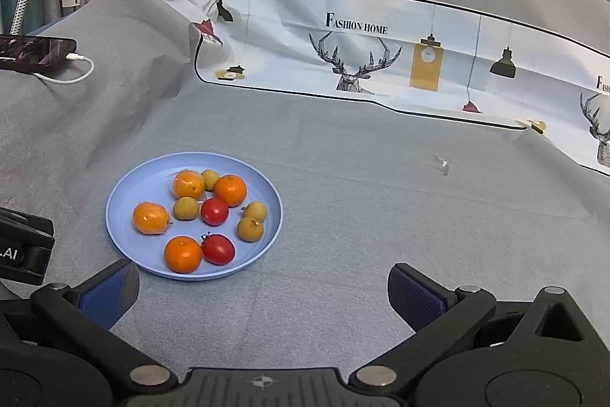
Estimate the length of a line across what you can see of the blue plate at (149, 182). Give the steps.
Actual span ≈ 19.7 cm
Edge pixels: (106, 216), (282, 216)
Apparent span = 282 - 106 = 176 px
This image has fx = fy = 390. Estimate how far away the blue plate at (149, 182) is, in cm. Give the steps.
Depth = focal length · actual span / apparent span = 390 · 19.7 / 176 = 43.7 cm
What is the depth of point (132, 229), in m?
0.406
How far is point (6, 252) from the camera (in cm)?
12.1
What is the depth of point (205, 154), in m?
0.495
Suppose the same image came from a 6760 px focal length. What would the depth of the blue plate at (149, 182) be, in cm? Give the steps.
Depth = focal length · actual span / apparent span = 6760 · 19.7 / 176 = 756.7 cm
